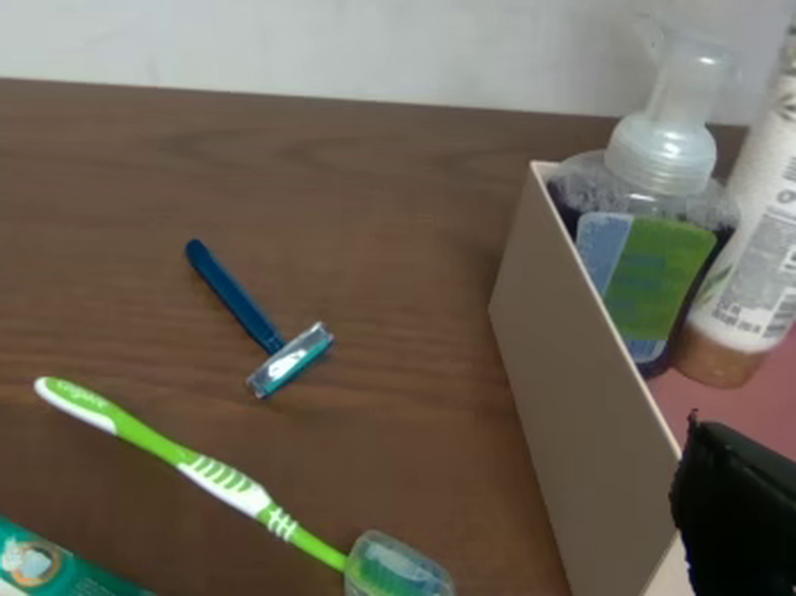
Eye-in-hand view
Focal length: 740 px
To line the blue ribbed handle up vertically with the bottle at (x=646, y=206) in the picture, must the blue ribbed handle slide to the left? no
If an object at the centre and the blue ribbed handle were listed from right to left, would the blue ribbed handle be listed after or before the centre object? after
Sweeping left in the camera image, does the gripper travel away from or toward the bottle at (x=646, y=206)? away from
